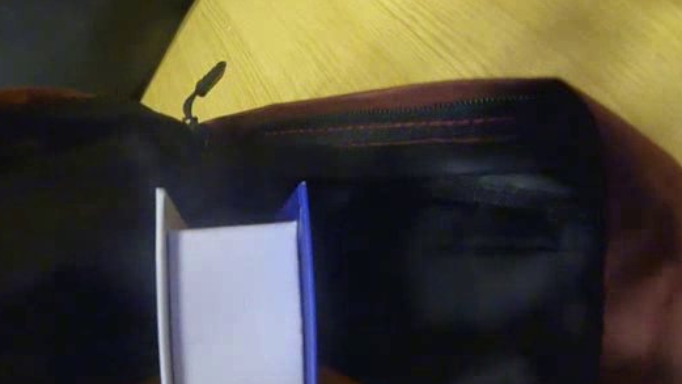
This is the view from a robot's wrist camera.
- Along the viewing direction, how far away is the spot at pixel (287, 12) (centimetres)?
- 33.3 centimetres
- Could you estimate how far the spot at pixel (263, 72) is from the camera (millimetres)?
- 348 millimetres
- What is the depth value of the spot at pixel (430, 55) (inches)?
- 9.5 inches
